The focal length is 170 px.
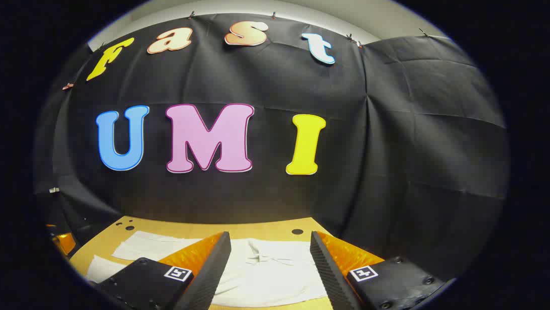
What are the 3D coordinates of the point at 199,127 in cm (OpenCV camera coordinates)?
(-26.4, -11.2, 50.9)

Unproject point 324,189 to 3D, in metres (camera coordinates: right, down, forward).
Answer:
(0.263, 0.205, 0.794)

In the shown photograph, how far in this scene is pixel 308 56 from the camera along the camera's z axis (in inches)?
24.56

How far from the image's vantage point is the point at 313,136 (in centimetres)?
70.0

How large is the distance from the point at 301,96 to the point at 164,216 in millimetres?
840

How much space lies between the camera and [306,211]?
2.558ft

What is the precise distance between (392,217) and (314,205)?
1.664 feet

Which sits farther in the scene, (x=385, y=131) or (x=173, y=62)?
(x=385, y=131)

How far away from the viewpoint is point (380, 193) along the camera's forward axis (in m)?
0.762

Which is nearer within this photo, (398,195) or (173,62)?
(173,62)

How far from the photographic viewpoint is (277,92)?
605mm

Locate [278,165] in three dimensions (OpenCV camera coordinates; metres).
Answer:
(0.015, 0.051, 0.665)

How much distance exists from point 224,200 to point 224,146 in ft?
0.824

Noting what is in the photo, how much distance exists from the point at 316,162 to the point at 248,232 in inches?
18.59

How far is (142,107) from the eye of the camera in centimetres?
41.6

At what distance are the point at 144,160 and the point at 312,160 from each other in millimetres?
715

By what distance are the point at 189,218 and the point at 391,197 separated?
1057 mm

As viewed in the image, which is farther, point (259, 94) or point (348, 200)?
point (348, 200)

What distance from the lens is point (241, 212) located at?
2.124 feet

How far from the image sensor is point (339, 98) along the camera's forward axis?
730 millimetres

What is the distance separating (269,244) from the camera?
1.707 feet
